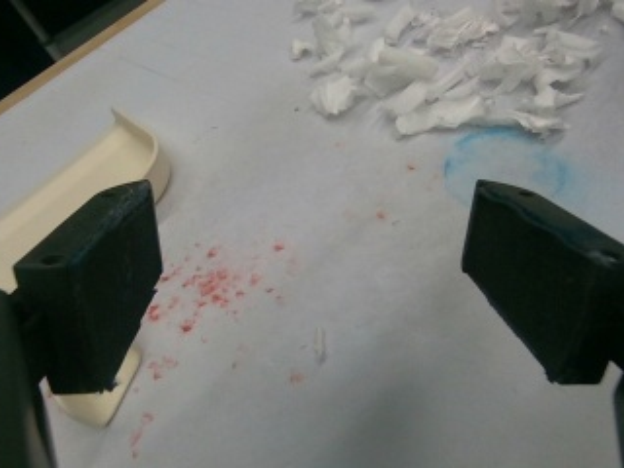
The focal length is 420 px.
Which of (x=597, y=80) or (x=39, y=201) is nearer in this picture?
(x=597, y=80)

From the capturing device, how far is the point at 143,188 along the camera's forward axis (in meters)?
0.10

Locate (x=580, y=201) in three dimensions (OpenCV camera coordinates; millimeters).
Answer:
(98, -12, 160)

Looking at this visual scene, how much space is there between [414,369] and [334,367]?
2.6cm

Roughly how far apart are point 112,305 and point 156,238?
0.03 metres

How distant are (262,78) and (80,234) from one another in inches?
8.75

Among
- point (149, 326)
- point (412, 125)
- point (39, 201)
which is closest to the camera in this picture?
point (149, 326)

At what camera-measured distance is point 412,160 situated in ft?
0.64

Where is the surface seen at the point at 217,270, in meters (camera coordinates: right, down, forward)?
(-0.042, 0.016, 0.186)

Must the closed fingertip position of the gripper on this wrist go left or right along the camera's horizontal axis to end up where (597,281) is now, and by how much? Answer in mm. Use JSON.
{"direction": "right", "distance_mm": 46}

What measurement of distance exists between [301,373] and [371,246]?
0.06m

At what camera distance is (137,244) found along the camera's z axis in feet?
0.30

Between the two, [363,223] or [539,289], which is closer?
[539,289]

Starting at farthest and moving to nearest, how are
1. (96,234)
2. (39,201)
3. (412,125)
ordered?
(39,201)
(412,125)
(96,234)

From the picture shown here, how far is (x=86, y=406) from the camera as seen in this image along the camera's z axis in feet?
0.49

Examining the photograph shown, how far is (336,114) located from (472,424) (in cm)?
16.0

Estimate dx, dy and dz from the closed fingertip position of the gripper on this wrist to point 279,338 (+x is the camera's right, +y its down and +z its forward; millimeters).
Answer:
(-11, 43, 50)

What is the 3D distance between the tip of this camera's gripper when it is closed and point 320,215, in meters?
0.08

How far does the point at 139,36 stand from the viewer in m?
0.38

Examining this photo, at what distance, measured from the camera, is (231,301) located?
0.17 m

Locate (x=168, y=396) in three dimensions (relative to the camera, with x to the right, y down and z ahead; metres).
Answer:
(-0.053, 0.061, 0.154)

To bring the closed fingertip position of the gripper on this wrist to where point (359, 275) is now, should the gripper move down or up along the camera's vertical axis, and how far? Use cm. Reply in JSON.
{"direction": "down", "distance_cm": 2.1}

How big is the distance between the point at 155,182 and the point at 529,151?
0.580ft

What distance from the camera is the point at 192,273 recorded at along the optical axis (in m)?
0.19

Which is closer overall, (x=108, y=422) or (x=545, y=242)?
(x=545, y=242)

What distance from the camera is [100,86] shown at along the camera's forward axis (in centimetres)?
34.0

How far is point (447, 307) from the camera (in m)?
0.15
